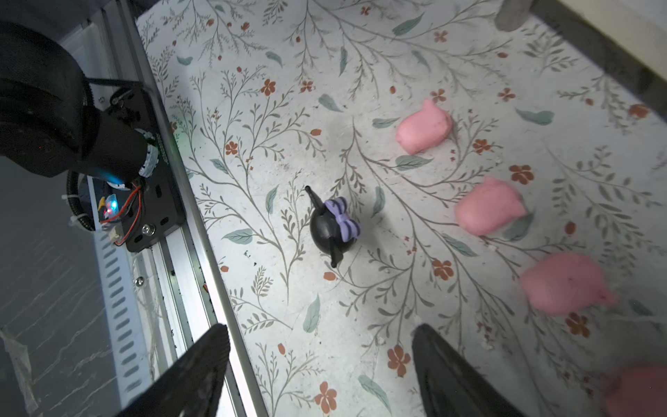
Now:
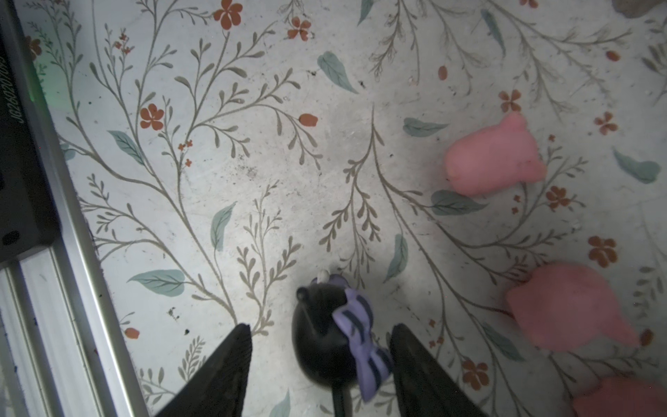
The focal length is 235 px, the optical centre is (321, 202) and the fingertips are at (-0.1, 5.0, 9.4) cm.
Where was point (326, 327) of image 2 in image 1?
[324, 213]
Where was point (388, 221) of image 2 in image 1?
[370, 180]
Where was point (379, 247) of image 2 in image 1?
[366, 196]
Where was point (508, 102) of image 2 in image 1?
[437, 96]
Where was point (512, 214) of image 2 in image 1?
[451, 161]
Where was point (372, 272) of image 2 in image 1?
[363, 212]
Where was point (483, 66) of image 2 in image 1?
[417, 80]
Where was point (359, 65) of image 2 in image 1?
[342, 97]
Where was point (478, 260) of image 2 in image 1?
[432, 194]
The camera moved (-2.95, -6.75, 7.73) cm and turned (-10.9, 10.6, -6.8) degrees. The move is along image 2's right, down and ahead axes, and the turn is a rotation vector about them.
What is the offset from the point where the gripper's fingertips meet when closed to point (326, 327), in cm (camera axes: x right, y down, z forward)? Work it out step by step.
Same point in image 1: (324, 213)
Lens distortion: small
With the camera's turn undone = (324, 213) rotated by (10.9, -10.6, 6.8) degrees = (281, 165)
Parallax in y = 165 − 327 = -162 px
Pixels from centre = 165 − 202 = -37 px
Depth = (focal length × move down − pixels from centre × move ahead) ÷ parallax = (235 × (-6.75) − (-37) × 7.73) ÷ (-162) = (-1586.25 − (-286.01)) ÷ (-162) = -1300.24 ÷ (-162) = 8.0 cm
Right of the camera ≈ 0.2 cm
Down from the camera ≈ 4.0 cm
Offset = (right, down, depth) − fingertips = (0.2, 4.0, 8.0) − (-0.1, 5.0, 9.4) = (0.3, -1.0, -1.4) cm
Would closing now pinch that exact spot? maybe
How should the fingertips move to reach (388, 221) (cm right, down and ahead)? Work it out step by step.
Same point in image 1: (370, 180)
Lens distortion: small
With the camera's turn undone = (370, 180) rotated by (10.9, -10.6, 6.8) degrees = (332, 138)
Parallax in y = 138 − 221 = -83 px
Pixels from centre = 138 − 202 = -64 px
Depth = (focal length × move down − pixels from centre × move ahead) ÷ parallax = (235 × (-6.75) − (-64) × 7.73) ÷ (-83) = (-1586.25 − (-494.72)) ÷ (-83) = -1091.53 ÷ (-83) = 13.2 cm
Right of the camera = (x − centre x) × depth ÷ focal length = (388 − 321) × 13.2 ÷ 235 = 3.8 cm
Down from the camera = (y − centre y) × depth ÷ focal length = (221 − 202) × 13.2 ÷ 235 = 1.1 cm
Offset = (right, down, depth) − fingertips = (3.8, 1.1, 13.2) − (-0.1, 5.0, 9.4) = (3.9, -3.9, 3.8) cm
Would closing now pinch that exact spot? no
